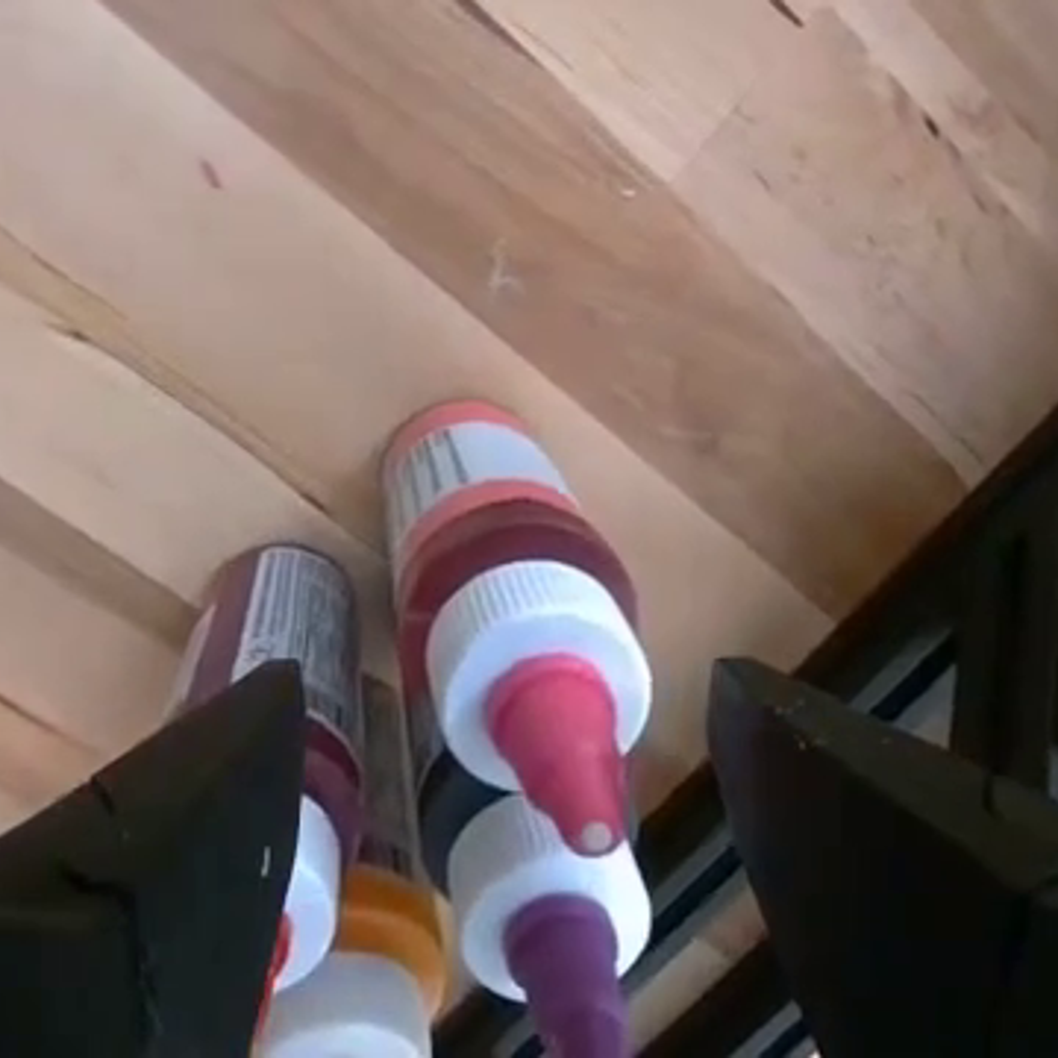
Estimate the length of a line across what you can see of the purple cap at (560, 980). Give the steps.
Physical size: about 1.2 cm
Endpoints: (521, 986), (614, 972)
Size in the image = sqrt((614 - 521)^2 + (986 - 972)^2) = 94 px
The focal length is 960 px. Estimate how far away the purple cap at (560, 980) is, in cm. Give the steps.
Depth = focal length * physical size / size in the image = 960 * 1.2 / 94 = 12.3 cm
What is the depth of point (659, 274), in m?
0.19
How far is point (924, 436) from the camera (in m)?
0.21
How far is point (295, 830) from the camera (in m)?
0.10
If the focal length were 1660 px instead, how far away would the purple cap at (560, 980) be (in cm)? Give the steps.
Depth = focal length * physical size / size in the image = 1660 * 1.2 / 94 = 21.2 cm
